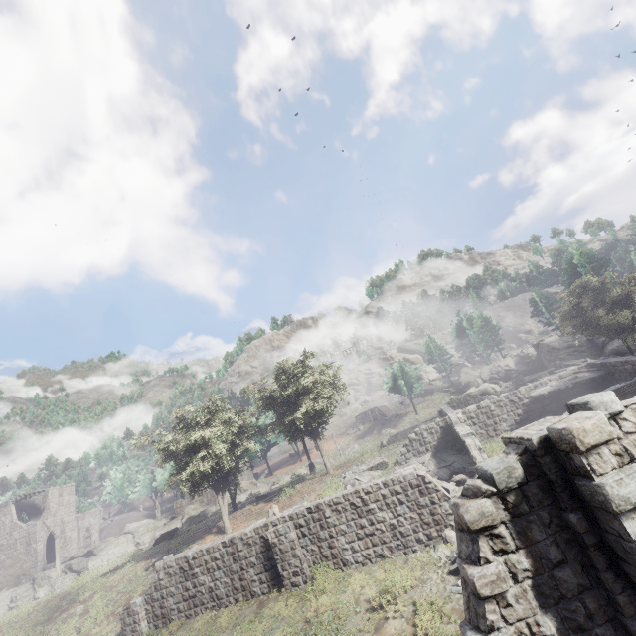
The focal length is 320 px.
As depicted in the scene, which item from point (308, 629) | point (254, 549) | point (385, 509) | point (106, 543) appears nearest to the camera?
point (308, 629)

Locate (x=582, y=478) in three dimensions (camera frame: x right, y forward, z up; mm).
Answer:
(4766, 5723, -2888)

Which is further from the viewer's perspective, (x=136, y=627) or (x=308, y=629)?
(x=136, y=627)

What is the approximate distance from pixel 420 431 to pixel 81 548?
57.7 m

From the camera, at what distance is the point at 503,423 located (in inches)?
859

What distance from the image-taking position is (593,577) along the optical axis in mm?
5844

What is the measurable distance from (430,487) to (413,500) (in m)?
0.96

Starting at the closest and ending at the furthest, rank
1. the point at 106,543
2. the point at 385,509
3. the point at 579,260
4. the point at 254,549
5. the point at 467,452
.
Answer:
the point at 385,509 < the point at 254,549 < the point at 467,452 < the point at 106,543 < the point at 579,260

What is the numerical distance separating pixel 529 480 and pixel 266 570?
14428mm

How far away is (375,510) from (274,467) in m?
53.2

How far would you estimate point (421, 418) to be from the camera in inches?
1868

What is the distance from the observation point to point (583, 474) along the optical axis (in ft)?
18.6

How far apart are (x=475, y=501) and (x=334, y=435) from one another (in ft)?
200

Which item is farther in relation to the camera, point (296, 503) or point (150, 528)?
point (150, 528)

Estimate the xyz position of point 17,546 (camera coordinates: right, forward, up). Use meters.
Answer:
(-41.00, 43.38, -31.11)

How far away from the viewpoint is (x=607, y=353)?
38.1 meters

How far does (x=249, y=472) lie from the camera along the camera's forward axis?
52.4 metres

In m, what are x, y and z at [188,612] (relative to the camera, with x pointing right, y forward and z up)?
(-6.60, 16.19, -15.00)

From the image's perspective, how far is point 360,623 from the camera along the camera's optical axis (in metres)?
11.2

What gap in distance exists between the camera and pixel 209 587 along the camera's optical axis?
634 inches

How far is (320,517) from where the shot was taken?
49.7 feet

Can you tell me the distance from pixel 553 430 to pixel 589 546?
2.07 meters

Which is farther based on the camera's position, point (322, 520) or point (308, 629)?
point (322, 520)
